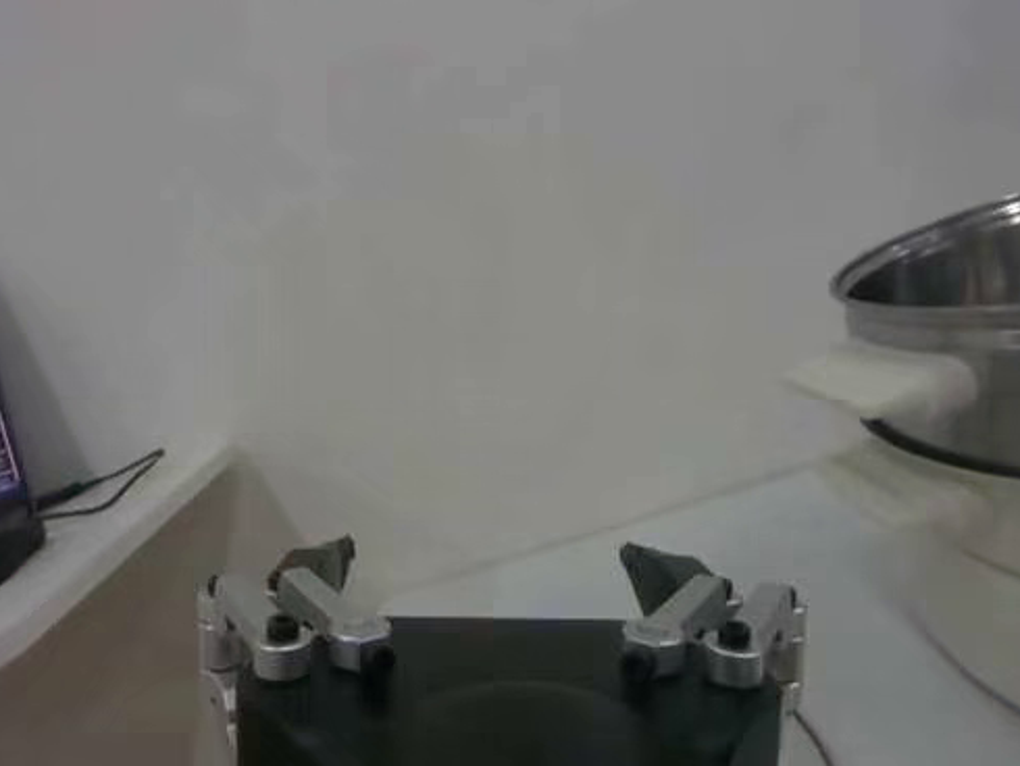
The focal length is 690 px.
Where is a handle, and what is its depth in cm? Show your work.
Position in the image: (883, 381)
Edges: (793, 369), (972, 398)
Size in pixels = sqrt((972 - 793)^2 + (398 - 369)^2) = 181 px
Actual size: about 8.2 cm
Distance from the camera = focal length * actual size / size in pixels = 690 * 8.2 / 181 = 31.3 cm
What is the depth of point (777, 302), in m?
0.616
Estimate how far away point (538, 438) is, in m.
0.661
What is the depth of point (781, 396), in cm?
63.6
